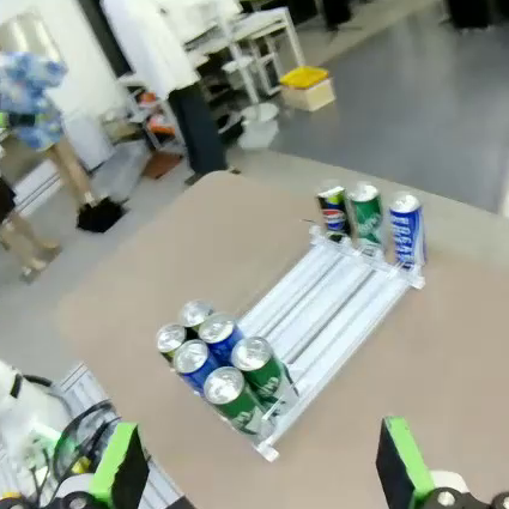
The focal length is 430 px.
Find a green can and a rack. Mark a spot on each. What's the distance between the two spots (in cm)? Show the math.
Green can: at (253, 356), depth: about 53.4 cm
Rack: at (338, 292), depth: about 73.3 cm
Gap in the image plane: about 15.7 cm
Depth gap = 73.3 - 53.4 = 19.9 cm
Total distance = sqrt(gap in the image plane^2 + depth gap^2) = sqrt(15.7^2 + 19.9^2) = 25.3 cm
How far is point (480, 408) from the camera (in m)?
0.524
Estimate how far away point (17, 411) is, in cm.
80.2
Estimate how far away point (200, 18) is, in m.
2.584
